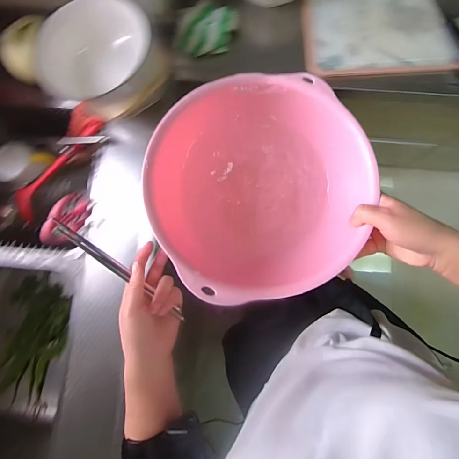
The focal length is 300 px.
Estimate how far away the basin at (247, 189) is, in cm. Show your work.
Endpoints: (142, 187), (379, 187)
True size ~ 29.2 cm
Size in pixels = 379 - 142 = 237 px
Distance from the camera = focal length * true size / size in pixels = 300 * 29.2 / 237 = 37.0 cm
